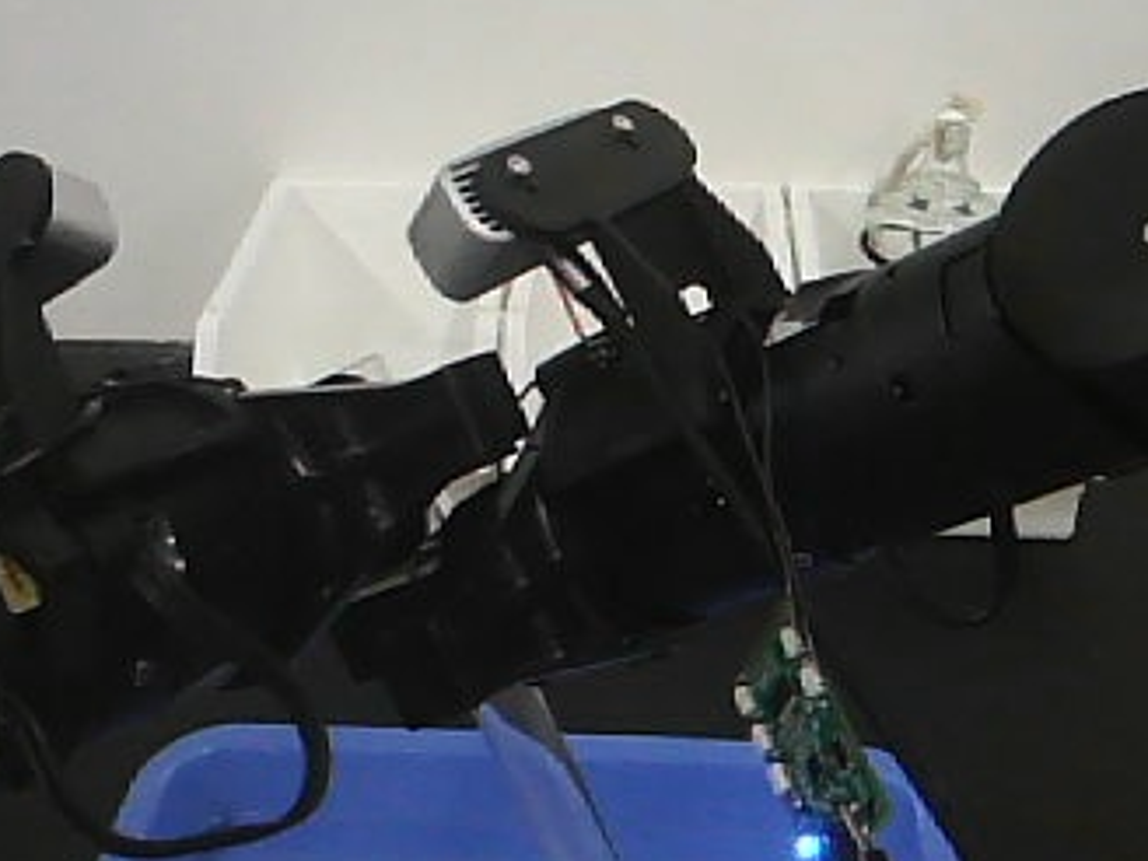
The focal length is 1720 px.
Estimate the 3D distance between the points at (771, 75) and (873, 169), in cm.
8.6
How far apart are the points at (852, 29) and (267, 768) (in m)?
0.531
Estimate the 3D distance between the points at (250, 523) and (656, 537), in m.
0.087
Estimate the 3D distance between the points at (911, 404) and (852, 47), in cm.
69.6
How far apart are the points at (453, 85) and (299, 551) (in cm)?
68.8
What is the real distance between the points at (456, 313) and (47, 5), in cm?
30.4
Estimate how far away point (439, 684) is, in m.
0.344
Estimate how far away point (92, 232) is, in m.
0.363
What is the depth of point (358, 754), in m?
0.724
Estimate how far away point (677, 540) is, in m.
0.374
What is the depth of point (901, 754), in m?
0.310
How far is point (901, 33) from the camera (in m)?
1.009
